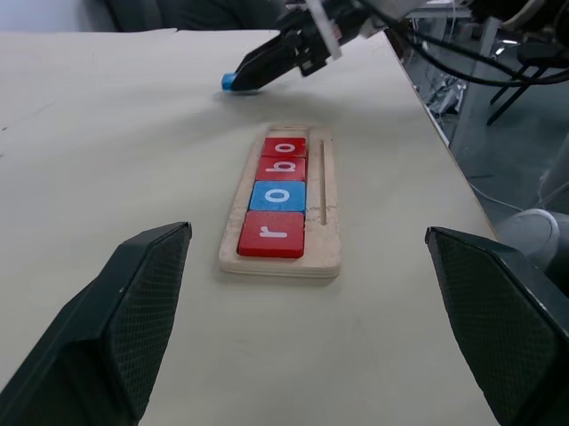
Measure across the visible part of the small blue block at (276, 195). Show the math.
True size ≈ 3.1 cm
Edges: (253, 195), (305, 197)
Apparent size = √((305 - 253)² + (197 - 195)²) = 52 px
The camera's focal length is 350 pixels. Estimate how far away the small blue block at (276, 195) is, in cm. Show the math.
Distance from the camera = focal length × true size / apparent size = 350 × 3.1 / 52 = 20.9 cm
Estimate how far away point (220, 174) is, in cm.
24.7
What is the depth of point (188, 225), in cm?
10.4
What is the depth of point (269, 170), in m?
0.231
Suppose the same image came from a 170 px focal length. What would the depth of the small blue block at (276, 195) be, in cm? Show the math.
Distance from the camera = focal length × true size / apparent size = 170 × 3.1 / 52 = 10.1 cm
